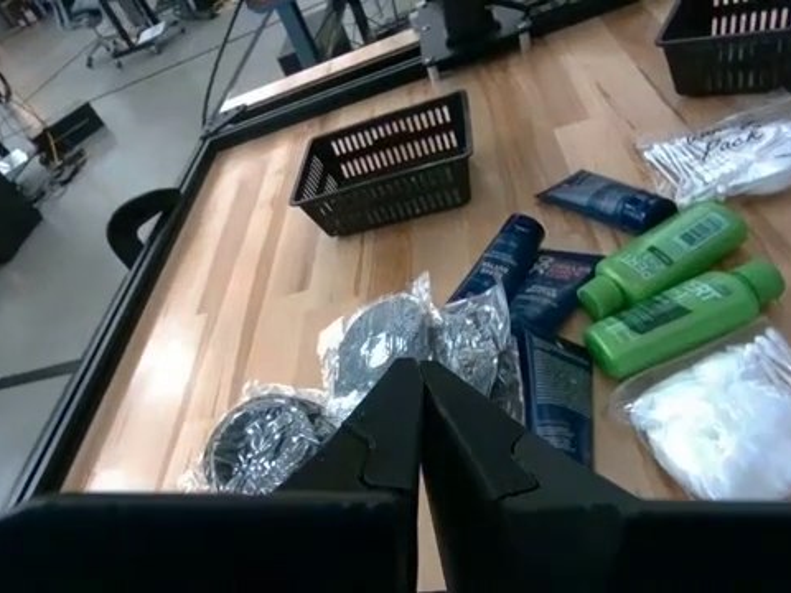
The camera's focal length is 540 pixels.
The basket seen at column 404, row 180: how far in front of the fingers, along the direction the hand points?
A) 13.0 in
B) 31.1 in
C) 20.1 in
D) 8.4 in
A
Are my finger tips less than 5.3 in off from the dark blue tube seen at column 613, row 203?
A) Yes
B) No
B
